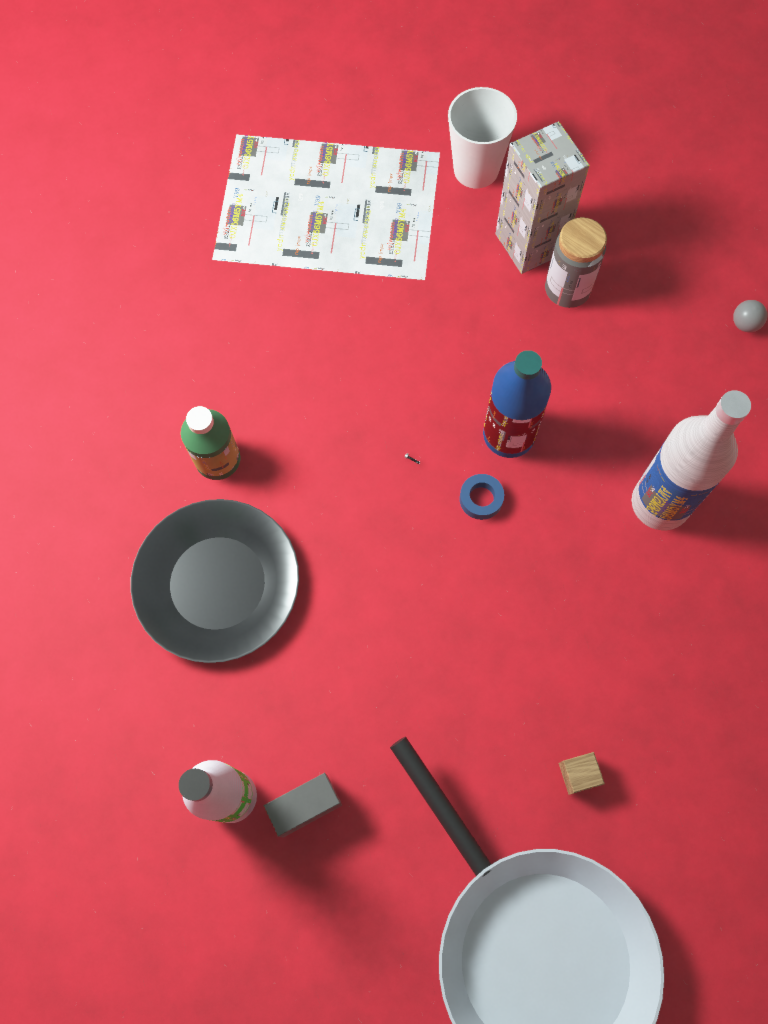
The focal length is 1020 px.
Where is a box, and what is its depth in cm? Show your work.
Location: (539, 194)
Endpoints: (502, 191), (578, 203)
Size in the image = √((578 - 502)² + (203 - 191)²) = 77 px
Physical size ≈ 9.9 cm
Distance from the camera = focal length × physical size / size in the image = 1020 × 9.9 / 77 = 131.1 cm
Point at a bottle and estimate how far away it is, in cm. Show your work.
Location: (210, 443)
Endpoints: (189, 453), (231, 432)
Size in the image = √((231 - 189)² + (453 - 432)²) = 47 px
Physical size ≈ 5.6 cm
Distance from the camera = focal length × physical size / size in the image = 1020 × 5.6 / 47 = 121.5 cm
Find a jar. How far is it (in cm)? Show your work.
Location: (575, 262)
Endpoints: (553, 255), (598, 270)
Size in the image = √((598 - 553)² + (270 - 255)²) = 47 px
Physical size ≈ 6.0 cm
Distance from the camera = focal length × physical size / size in the image = 1020 × 6.0 / 47 = 130.2 cm
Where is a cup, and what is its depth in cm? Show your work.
Location: (480, 124)
Endpoints: (482, 87), (482, 187)
Size in the image = 187 - 87 = 100 px
Physical size ≈ 13.1 cm
Distance from the camera = focal length × physical size / size in the image = 1020 × 13.1 / 100 = 133.6 cm
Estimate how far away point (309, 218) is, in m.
1.441
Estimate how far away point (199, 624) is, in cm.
125.6
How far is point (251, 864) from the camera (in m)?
1.172
